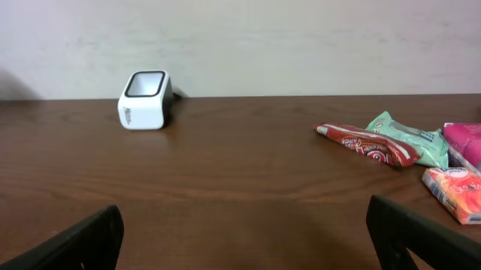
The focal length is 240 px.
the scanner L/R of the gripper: left
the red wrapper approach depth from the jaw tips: 0.27 metres
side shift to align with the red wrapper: 0.20 metres right
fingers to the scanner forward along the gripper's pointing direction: 0.37 metres
